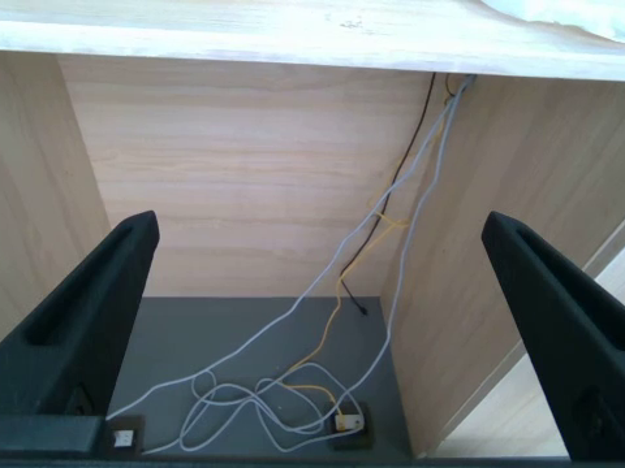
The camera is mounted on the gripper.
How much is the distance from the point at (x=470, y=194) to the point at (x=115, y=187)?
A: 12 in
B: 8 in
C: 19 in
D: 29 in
D
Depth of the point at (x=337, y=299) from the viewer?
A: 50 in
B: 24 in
A
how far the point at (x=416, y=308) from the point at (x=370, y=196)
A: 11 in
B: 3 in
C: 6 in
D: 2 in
A
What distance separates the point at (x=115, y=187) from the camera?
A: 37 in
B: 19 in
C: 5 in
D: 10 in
A
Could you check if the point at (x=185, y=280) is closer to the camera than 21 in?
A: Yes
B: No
B
